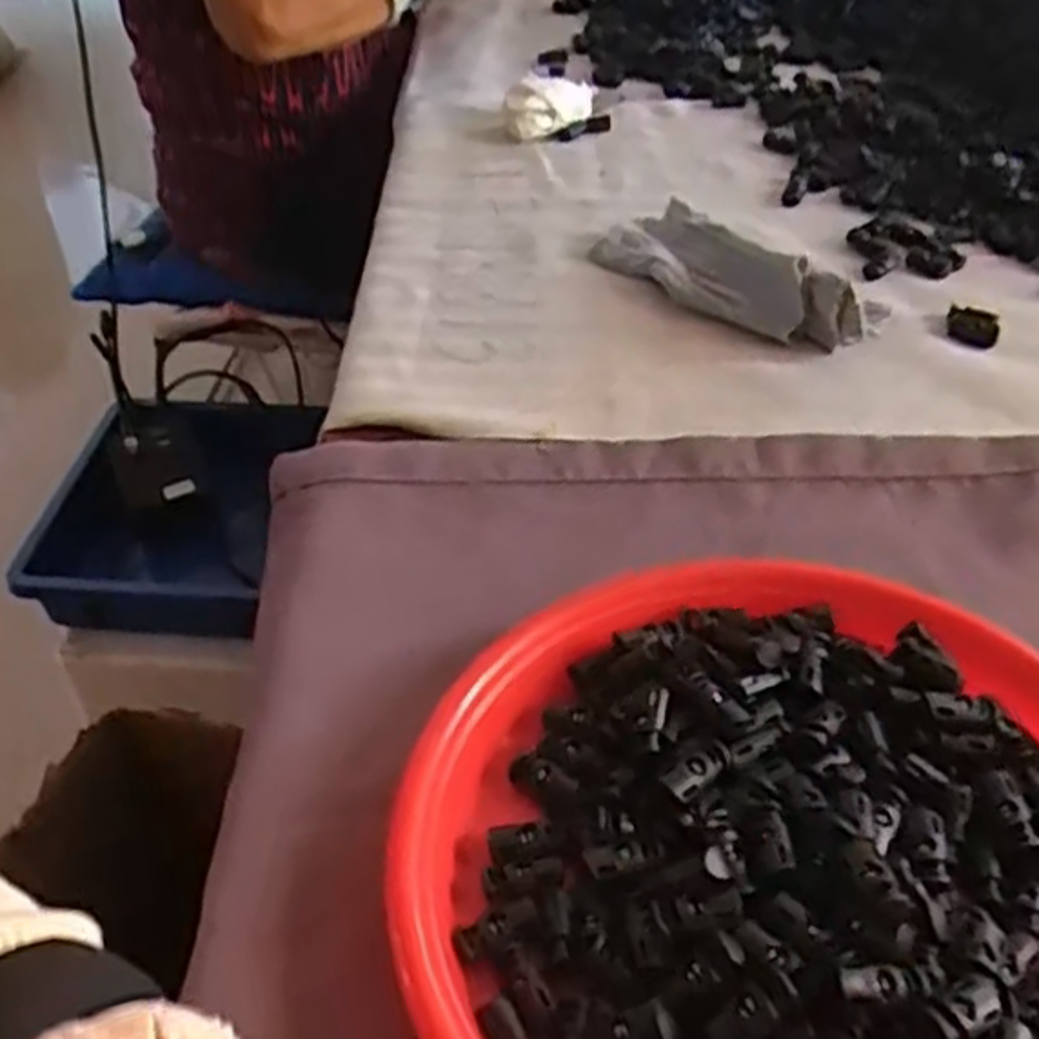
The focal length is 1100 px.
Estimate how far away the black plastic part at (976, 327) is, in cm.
61.2
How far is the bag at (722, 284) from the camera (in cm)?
64.1
